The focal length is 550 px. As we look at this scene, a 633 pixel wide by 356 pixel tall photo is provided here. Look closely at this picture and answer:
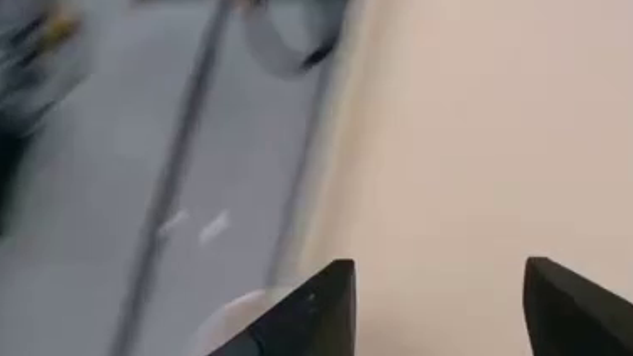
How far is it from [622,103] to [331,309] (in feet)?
1.05

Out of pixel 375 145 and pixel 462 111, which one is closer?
pixel 462 111

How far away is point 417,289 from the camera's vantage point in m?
0.36

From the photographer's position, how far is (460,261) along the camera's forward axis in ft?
1.16

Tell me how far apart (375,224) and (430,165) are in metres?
0.06

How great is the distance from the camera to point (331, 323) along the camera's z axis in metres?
0.08

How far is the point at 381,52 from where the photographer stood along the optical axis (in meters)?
0.44

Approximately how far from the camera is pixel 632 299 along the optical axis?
291 millimetres

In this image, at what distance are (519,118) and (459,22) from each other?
0.10 meters

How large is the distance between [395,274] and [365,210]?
55 mm

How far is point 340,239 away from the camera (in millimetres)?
402

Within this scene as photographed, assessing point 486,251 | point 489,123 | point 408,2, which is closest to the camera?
point 486,251

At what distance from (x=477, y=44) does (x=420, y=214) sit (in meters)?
0.13

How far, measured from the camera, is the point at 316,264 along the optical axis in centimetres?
39.4

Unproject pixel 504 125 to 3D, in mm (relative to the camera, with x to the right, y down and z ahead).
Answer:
(130, -37, 364)

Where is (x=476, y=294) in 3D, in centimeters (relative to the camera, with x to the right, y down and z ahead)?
(10.4, 7.6, 34.2)

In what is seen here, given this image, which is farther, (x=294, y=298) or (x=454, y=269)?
(x=454, y=269)

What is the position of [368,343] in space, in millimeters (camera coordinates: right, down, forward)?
(37, 115, 372)

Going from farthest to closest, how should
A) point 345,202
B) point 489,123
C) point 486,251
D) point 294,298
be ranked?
point 345,202
point 489,123
point 486,251
point 294,298

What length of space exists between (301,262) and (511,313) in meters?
0.15

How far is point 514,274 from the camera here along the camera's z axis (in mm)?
332

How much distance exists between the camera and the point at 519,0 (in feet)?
1.27

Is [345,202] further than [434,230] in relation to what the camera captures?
Yes
